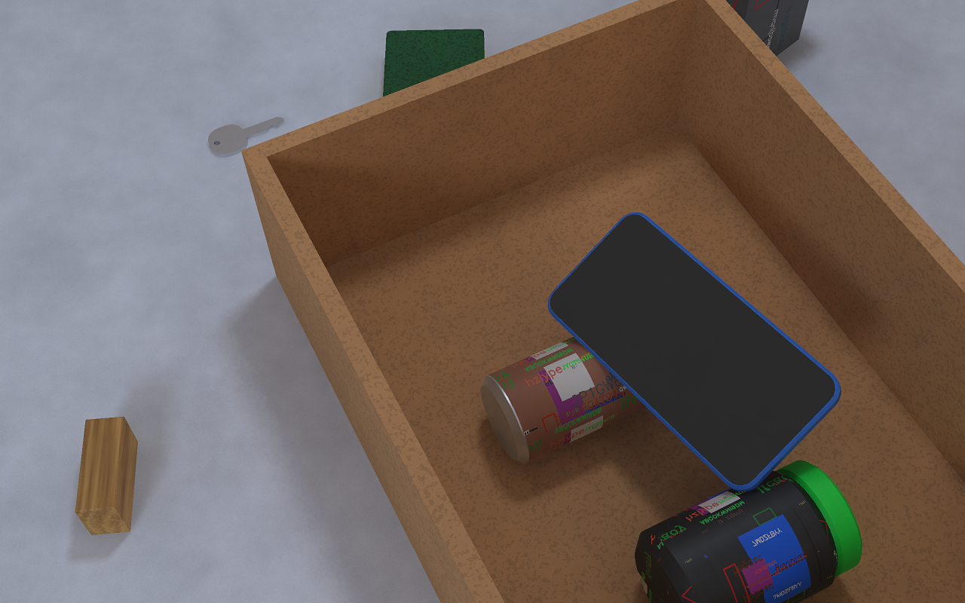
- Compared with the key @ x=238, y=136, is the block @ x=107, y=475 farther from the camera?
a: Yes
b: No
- b
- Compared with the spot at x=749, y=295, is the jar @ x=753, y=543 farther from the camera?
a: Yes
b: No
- b
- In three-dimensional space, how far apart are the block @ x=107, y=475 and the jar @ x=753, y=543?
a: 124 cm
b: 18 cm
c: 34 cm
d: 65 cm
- c
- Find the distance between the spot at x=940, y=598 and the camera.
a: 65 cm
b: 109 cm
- a
